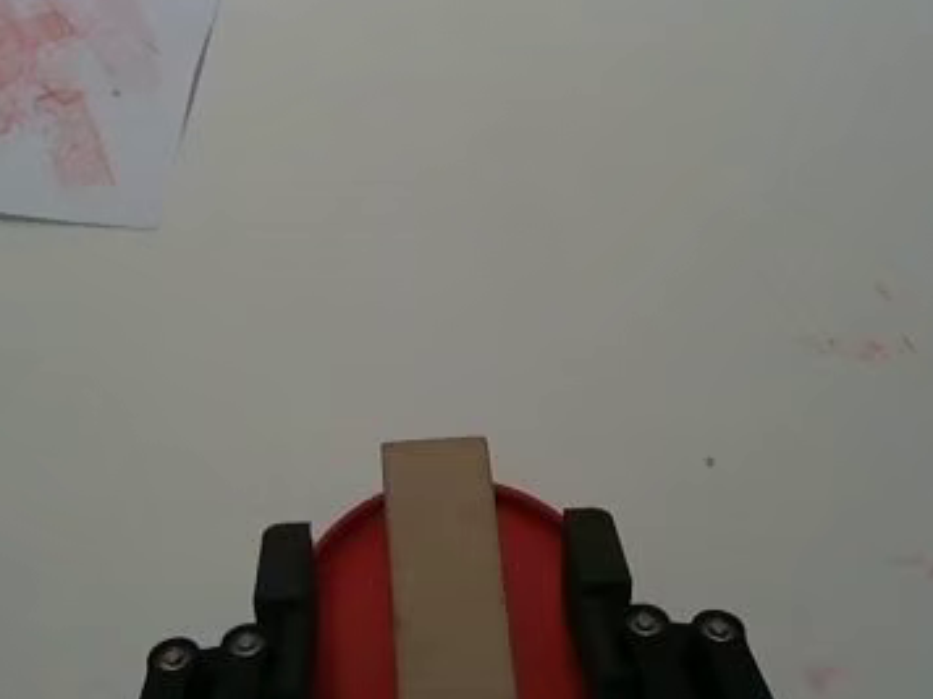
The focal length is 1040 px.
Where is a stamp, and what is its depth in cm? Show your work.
Pixel: (444, 585)
Opposite edges: (393, 599), (503, 591)
Apparent size = sqrt((503 - 393)**2 + (599 - 591)**2) = 110 px
Real size ~ 1.6 cm
Distance from the camera = focal length * real size / apparent size = 1040 * 1.6 / 110 = 15.1 cm
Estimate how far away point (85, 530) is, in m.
0.208
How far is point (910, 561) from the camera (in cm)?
20.3
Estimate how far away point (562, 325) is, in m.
0.234
